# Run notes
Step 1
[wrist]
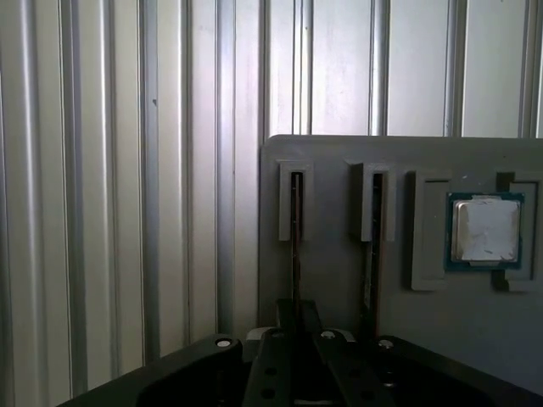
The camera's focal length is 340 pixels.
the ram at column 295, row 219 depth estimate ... 158 mm
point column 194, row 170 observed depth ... 174 mm
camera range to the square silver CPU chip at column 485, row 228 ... 157 mm
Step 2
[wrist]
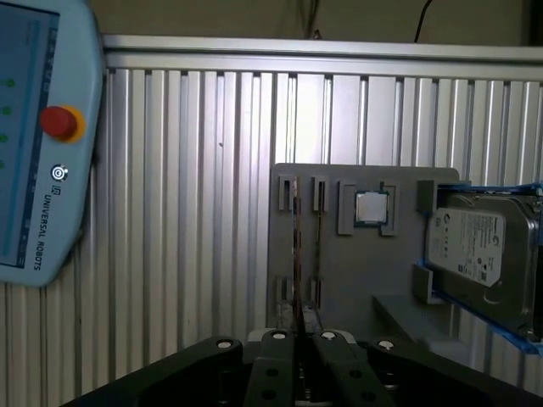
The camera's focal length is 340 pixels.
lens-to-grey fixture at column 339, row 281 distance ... 372 mm
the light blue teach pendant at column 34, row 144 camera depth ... 336 mm
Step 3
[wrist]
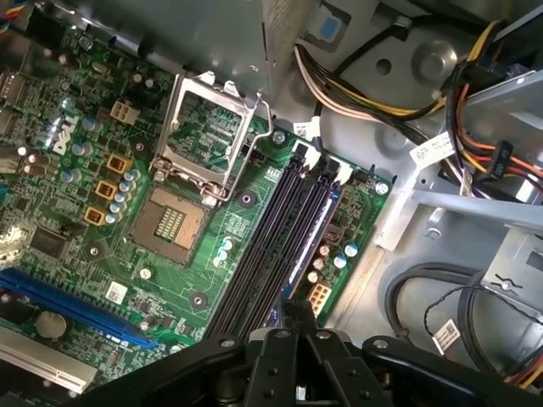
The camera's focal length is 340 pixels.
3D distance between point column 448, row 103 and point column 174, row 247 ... 176 mm
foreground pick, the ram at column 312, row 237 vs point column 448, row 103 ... point column 448, row 103
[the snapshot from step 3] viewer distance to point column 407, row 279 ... 234 mm
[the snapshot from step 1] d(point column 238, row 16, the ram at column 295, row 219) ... 107 mm
